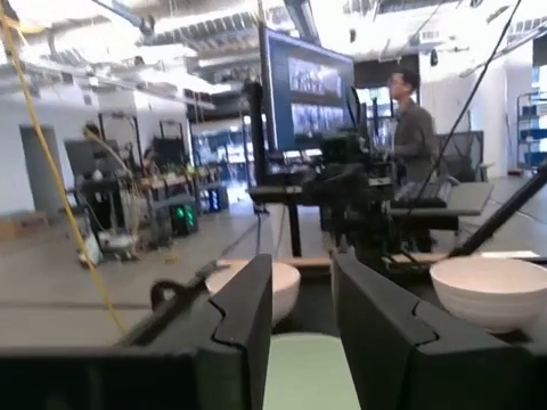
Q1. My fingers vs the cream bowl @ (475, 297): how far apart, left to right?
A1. 248 millimeters to the right

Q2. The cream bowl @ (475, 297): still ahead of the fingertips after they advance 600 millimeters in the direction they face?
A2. nope

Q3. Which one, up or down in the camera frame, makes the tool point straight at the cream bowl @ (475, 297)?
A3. down

